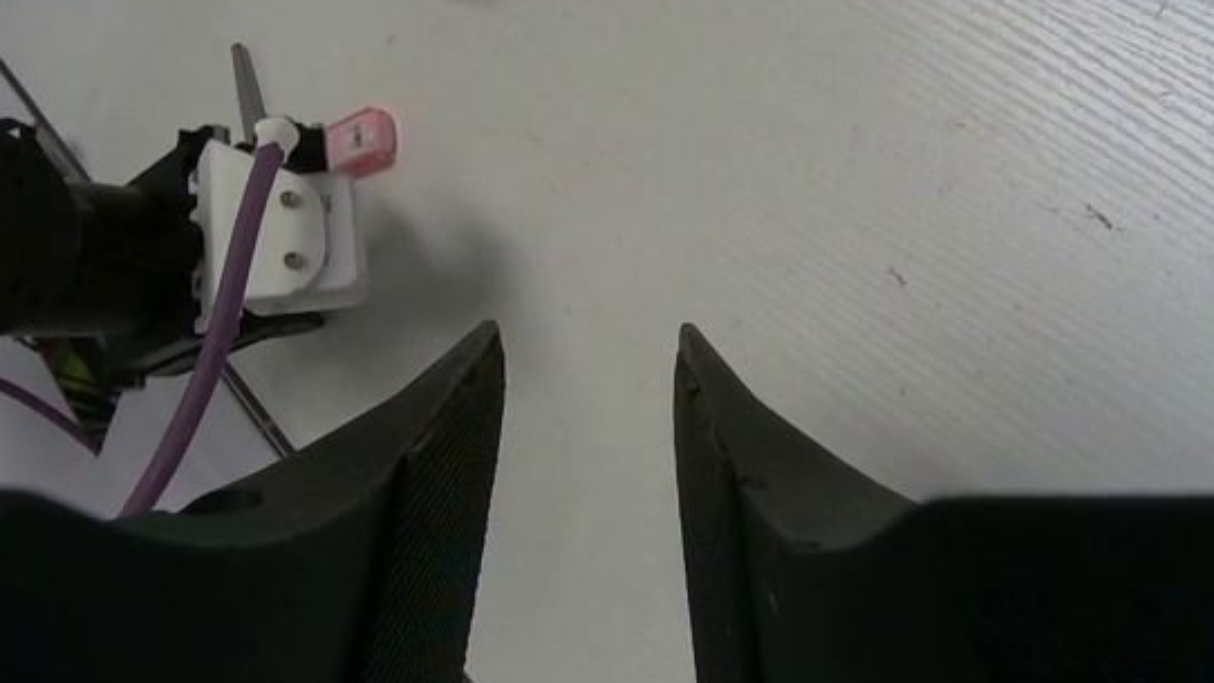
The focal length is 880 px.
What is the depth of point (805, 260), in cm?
29.9
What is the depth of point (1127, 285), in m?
0.25
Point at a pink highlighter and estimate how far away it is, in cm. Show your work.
Position in the image: (363, 139)
Endpoints: (361, 110), (361, 175)
Apparent span = 175 − 110 = 65 px
True span ≈ 3.1 cm
Distance = focal length × true span / apparent span = 880 × 3.1 / 65 = 42.0 cm
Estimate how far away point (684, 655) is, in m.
0.32
